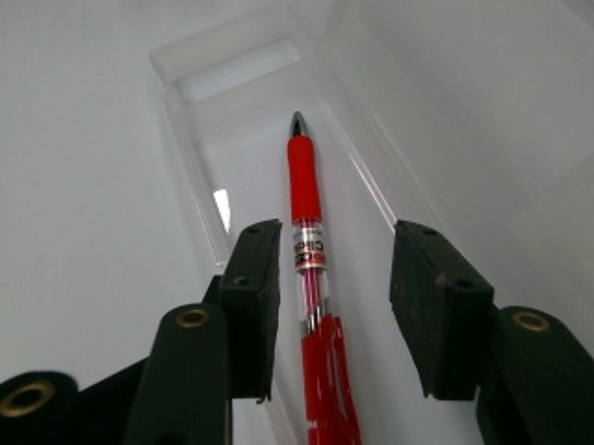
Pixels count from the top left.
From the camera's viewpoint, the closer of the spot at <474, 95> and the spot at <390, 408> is the spot at <390, 408>.
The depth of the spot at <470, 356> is seven centimetres.
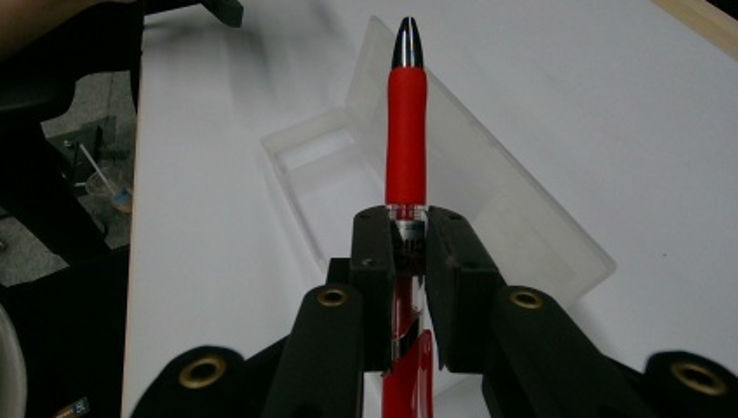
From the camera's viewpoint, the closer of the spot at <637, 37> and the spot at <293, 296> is the spot at <293, 296>.
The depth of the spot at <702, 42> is thirty-three centimetres.
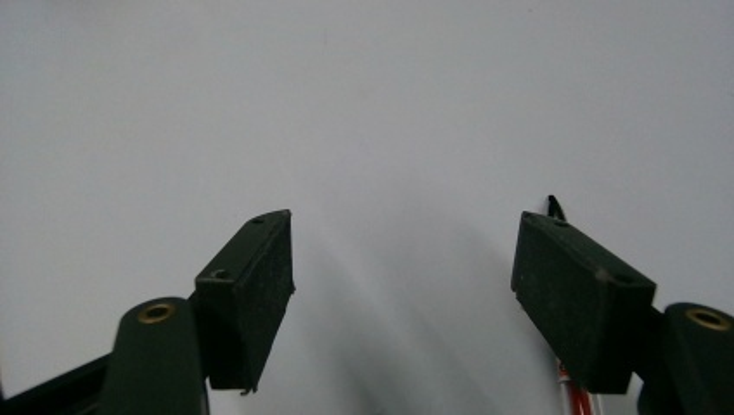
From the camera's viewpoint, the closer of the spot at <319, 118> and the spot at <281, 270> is the spot at <281, 270>.
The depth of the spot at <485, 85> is twenty-one centimetres.
